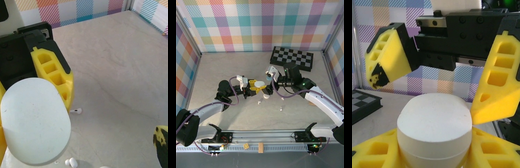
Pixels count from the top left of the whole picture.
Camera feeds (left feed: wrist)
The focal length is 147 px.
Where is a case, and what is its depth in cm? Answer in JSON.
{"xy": [34, 119], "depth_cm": 8.9}
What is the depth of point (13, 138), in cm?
8.3
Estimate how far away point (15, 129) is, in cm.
8.5
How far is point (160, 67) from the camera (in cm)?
49.5
